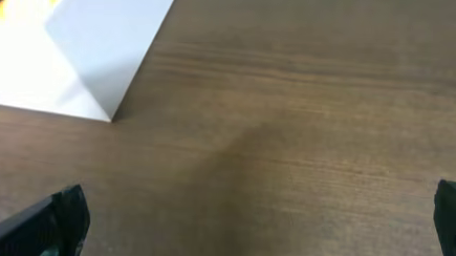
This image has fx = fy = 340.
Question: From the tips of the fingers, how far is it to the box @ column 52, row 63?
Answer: 18.5 cm

